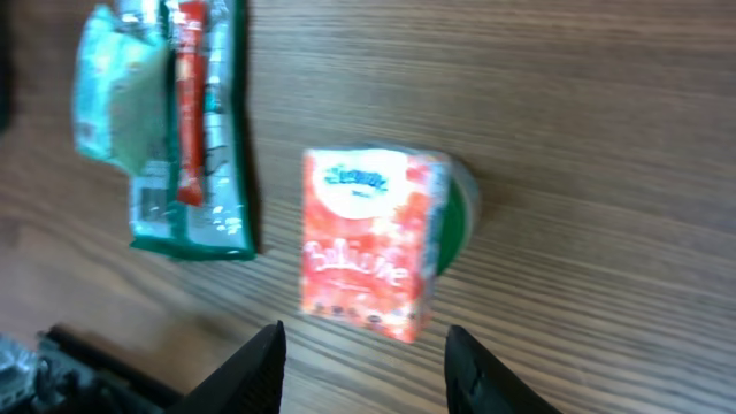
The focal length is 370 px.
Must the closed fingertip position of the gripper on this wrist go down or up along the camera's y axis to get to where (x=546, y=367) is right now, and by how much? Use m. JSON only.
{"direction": "down", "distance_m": 0.066}

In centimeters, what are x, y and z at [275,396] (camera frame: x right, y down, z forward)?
(-2.1, 4.4, 8.6)

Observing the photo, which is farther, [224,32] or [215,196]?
[215,196]

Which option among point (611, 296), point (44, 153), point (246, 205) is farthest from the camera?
point (44, 153)

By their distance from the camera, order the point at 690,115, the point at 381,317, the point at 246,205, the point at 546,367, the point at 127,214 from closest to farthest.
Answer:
the point at 381,317 → the point at 690,115 → the point at 546,367 → the point at 246,205 → the point at 127,214

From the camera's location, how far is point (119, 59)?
274 millimetres

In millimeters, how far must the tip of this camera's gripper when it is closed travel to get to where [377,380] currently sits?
211

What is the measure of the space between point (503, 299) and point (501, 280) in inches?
0.51

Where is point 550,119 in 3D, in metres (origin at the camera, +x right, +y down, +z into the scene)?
(0.105, -0.049, 0.210)

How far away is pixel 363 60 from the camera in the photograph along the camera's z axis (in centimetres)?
24.8

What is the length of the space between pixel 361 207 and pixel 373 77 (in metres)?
0.14

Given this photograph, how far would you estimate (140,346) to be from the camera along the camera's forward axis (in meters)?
0.39

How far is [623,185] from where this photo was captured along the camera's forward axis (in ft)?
0.66

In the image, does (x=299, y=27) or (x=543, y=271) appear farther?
(x=299, y=27)

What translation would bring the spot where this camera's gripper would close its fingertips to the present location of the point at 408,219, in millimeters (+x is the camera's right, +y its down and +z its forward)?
(16, -30, 41)

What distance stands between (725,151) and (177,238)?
373mm

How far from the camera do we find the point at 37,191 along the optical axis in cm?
42.3

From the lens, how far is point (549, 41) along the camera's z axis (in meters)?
0.20

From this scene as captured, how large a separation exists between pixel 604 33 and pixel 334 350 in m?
0.27

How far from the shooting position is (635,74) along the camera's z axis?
192 mm

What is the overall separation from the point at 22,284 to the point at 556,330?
1.974 feet

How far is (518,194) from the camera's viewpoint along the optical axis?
0.732 ft

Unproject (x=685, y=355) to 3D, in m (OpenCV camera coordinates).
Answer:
(0.176, 0.082, 0.202)

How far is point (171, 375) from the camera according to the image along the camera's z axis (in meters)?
0.38

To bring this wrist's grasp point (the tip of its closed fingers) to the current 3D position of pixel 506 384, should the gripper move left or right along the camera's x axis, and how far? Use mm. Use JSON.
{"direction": "right", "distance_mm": 25}

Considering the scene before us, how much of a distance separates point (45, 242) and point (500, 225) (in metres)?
0.50
